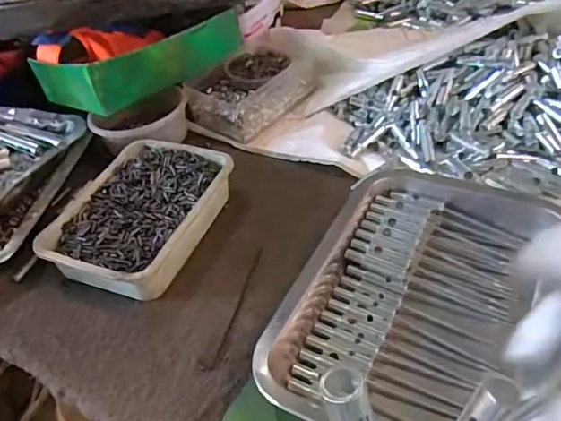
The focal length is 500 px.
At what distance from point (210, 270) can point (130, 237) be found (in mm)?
78

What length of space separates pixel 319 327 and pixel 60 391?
20.5cm

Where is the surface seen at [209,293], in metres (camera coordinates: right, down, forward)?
(-0.063, 0.073, 0.441)

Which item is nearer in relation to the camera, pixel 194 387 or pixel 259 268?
pixel 194 387

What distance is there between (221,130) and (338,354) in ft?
1.086

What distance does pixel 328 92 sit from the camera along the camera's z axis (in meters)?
0.598

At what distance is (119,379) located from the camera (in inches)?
14.88

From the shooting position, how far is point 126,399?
36.6 centimetres

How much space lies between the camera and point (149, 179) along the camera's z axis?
0.499 metres

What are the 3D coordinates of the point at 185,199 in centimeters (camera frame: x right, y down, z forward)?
(-9.1, -1.1, 47.6)

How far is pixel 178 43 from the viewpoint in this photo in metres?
0.577

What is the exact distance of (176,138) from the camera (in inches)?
22.62

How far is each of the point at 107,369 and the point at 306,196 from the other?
0.807 feet

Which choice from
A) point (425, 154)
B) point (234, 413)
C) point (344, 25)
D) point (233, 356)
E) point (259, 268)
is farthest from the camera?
point (344, 25)

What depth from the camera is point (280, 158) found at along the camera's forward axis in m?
0.565

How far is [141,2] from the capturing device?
1.827 ft

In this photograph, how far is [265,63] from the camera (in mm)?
614

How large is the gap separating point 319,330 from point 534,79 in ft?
1.209

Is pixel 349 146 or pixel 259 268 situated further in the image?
pixel 349 146

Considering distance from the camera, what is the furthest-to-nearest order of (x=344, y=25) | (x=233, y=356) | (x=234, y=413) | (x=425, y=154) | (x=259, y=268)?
(x=344, y=25), (x=425, y=154), (x=259, y=268), (x=233, y=356), (x=234, y=413)

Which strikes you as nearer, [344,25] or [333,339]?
[333,339]

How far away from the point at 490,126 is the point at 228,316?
33.3cm

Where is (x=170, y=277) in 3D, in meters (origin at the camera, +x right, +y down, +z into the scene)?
(-0.097, 0.059, 0.440)
